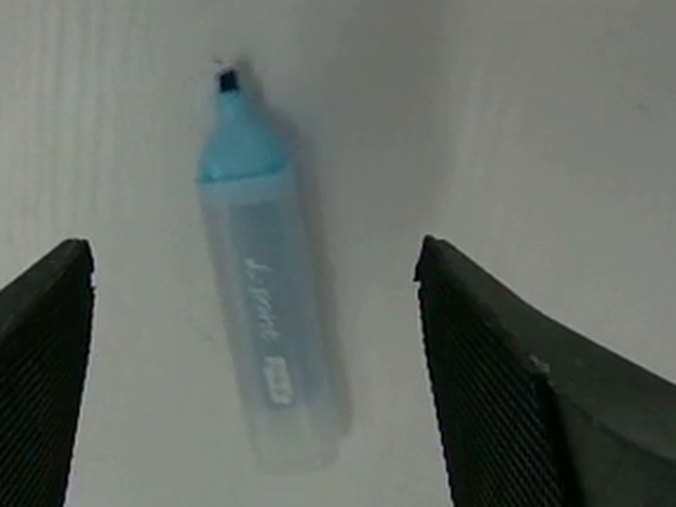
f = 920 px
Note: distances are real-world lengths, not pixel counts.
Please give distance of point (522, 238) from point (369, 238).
approx. 3.7 cm

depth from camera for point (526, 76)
approx. 21.7 cm

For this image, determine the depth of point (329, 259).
approx. 23.3 cm

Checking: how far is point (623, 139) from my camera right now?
approx. 22.3 cm

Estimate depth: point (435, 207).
approx. 22.9 cm

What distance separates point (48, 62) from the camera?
approx. 21.4 cm

